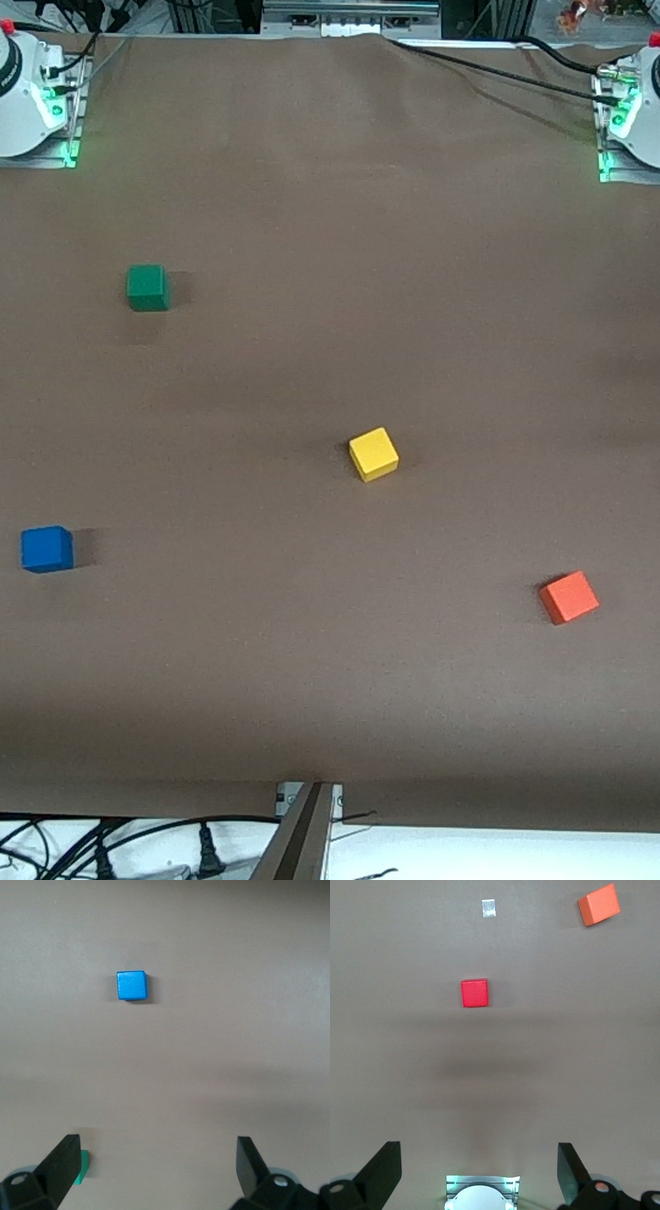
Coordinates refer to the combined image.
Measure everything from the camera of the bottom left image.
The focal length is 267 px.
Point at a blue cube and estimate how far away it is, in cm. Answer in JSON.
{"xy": [130, 984], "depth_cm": 47.9}
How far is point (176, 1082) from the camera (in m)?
0.561
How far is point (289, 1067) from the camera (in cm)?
56.3
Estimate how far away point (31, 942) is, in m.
0.506
